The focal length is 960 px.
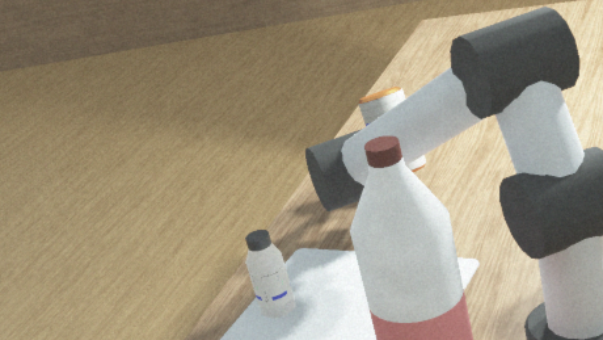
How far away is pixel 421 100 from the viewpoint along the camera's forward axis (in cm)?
102.3

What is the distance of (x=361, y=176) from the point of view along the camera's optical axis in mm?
1143

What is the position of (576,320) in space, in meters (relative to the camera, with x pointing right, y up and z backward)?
(0.269, -0.149, -0.969)

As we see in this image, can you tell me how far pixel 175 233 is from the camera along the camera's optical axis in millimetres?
2867

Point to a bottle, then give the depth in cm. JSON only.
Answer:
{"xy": [417, 306], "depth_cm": 84.9}

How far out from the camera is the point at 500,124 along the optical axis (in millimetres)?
945

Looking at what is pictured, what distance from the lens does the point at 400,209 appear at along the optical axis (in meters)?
0.82

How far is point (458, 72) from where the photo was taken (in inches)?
38.04

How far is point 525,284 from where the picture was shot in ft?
3.75

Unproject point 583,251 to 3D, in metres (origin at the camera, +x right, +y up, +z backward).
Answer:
(0.266, -0.077, -0.934)

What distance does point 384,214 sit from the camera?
828mm

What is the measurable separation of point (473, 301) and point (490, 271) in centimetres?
6.4
